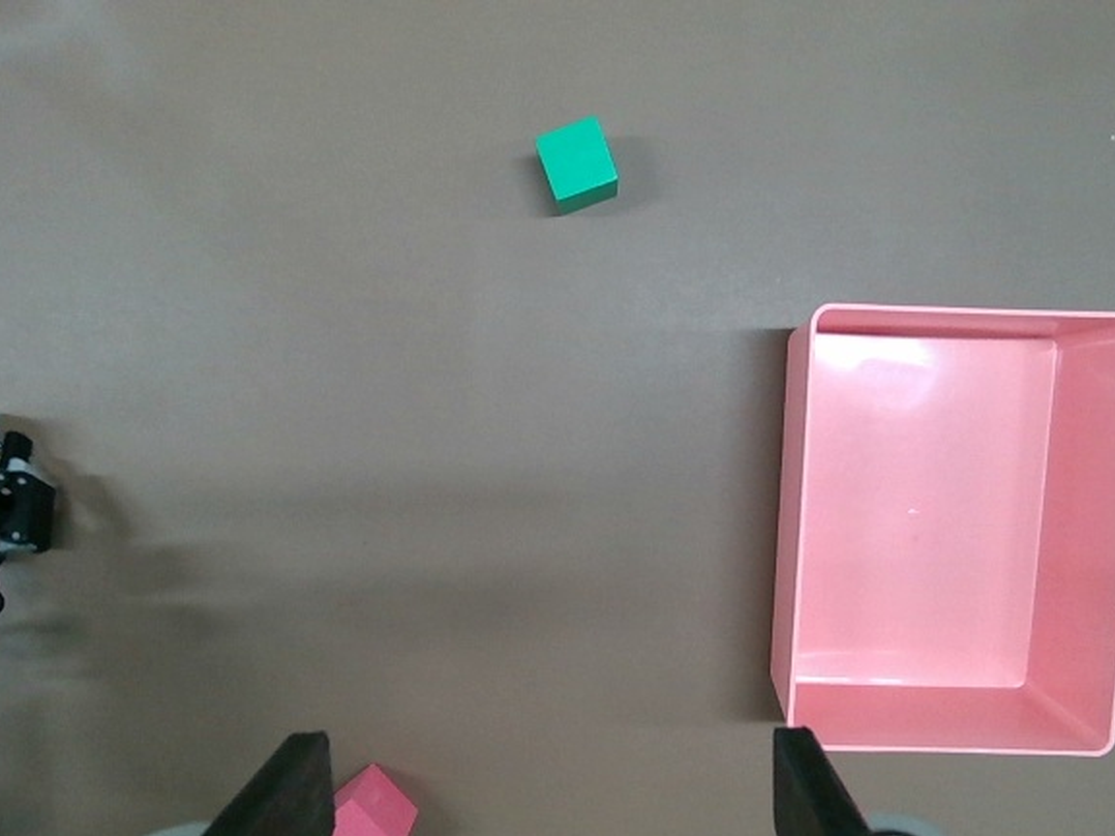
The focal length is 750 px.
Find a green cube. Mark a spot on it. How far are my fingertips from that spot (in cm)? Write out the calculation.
Where the fingertips would meet: at (553, 740), depth ≈ 16.4 cm
Green cube: at (573, 153), depth ≈ 54.4 cm
Ahead = object depth − fingertip depth = 54.4 − 16.4 = 38.0 cm
Right of the fingertips ≈ -1.0 cm
Down from the fingertips ≈ -28.8 cm
Straight-line distance = √(ahead² + right² + down²) = √(38.0² + (-1.0)² + (-28.8)²) = 47.7 cm
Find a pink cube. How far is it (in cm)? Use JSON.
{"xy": [376, 813], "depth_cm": 59.8}
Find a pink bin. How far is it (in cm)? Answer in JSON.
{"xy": [966, 444], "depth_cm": 61.3}
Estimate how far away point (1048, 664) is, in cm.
60.7
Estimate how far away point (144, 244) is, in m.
0.600
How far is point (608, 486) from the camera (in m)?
0.621
